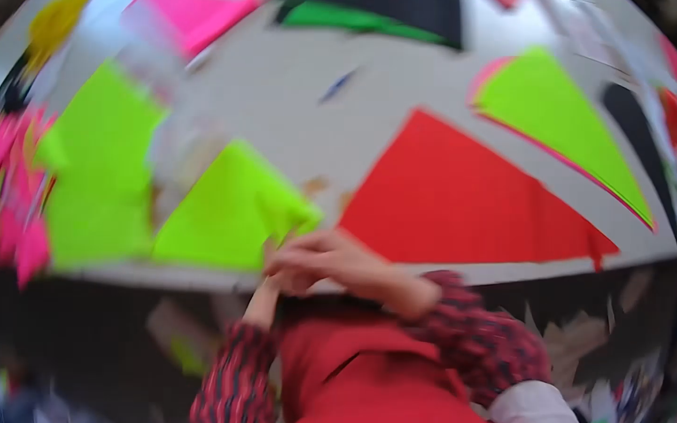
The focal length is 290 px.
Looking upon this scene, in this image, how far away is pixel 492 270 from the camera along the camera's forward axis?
58.4 cm

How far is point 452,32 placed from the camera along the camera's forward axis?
0.64 metres

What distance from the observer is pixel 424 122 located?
59.7 cm

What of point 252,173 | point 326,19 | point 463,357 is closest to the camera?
point 463,357

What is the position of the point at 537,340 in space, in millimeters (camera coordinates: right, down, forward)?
(238, 151, 261)

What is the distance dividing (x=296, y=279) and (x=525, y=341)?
28.0 cm

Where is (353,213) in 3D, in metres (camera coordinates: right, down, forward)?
(0.031, 0.004, 0.597)

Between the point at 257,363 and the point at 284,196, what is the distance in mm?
295

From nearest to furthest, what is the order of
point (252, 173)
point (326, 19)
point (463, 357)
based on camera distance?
point (463, 357)
point (252, 173)
point (326, 19)

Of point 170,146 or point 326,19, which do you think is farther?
point 326,19

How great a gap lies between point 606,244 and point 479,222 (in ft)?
1.80

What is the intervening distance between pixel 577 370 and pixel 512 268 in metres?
1.90

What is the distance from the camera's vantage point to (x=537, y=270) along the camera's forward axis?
0.60 m

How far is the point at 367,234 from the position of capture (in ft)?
1.97

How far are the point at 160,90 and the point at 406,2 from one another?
667mm

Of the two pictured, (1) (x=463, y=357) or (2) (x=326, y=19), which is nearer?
(1) (x=463, y=357)

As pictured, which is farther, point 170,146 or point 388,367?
point 170,146

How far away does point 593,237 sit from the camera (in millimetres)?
619

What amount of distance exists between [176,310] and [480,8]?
1.84m

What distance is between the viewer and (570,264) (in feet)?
2.02

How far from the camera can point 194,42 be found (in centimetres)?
58.0

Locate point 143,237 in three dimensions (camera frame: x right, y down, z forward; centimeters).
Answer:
(-44.3, 5.3, 55.3)

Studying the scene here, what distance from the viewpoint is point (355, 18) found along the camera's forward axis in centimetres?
61.6
